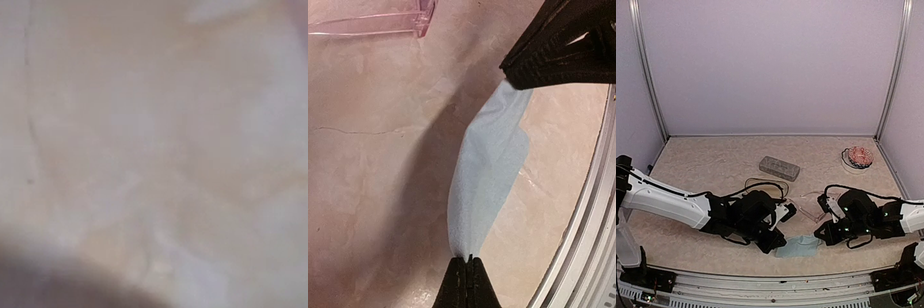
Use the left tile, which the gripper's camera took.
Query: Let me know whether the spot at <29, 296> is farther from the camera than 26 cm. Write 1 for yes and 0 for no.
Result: 0
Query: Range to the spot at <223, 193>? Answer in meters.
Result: 0.150 m
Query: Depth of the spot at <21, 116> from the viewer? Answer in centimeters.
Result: 17.0 cm
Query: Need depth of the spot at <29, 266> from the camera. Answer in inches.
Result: 6.4 in
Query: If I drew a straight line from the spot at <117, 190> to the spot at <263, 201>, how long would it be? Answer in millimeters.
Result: 34 mm
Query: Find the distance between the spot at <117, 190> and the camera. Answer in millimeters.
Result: 158 mm
